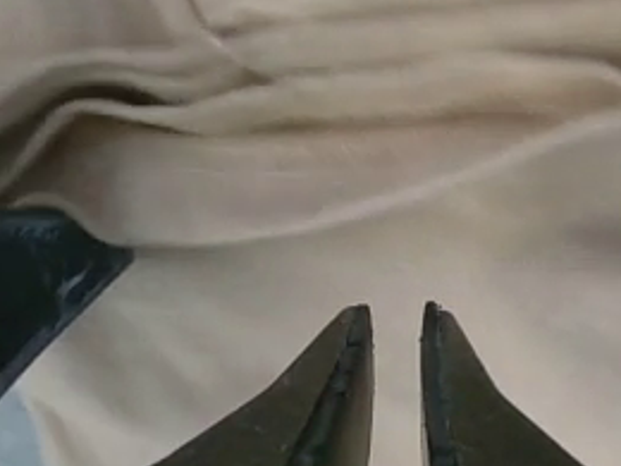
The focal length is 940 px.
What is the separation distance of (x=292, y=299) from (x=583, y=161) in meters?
0.074

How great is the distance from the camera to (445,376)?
0.111m

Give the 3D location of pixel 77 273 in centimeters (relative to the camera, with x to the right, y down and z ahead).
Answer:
(-4.8, 0.8, 20.3)

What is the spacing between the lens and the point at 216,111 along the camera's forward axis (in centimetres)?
18.6

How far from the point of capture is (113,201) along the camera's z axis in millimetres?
205

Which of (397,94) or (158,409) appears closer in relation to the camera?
(397,94)

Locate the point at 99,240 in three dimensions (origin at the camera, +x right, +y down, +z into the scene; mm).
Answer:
(-45, 1, 209)

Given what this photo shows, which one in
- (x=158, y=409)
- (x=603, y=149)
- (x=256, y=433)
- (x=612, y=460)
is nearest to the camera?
(x=256, y=433)

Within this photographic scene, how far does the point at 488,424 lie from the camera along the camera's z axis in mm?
95

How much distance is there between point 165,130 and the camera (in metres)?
0.197

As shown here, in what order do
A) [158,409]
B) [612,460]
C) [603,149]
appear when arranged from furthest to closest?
[158,409]
[612,460]
[603,149]

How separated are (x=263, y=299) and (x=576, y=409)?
0.230 feet

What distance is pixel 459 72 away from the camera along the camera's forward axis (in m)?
0.156

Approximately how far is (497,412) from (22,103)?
132mm

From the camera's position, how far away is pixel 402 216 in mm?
176

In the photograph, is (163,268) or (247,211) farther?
(163,268)

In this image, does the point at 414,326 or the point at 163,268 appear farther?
the point at 163,268

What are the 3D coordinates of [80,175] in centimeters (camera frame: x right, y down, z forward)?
(-4.8, -1.2, 20.6)

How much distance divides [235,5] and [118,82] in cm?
3.2

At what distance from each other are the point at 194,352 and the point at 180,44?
7.5cm

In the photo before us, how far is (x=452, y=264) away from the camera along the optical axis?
0.175 meters

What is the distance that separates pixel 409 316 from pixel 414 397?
0.021 m

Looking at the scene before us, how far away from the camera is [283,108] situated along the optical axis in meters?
0.179
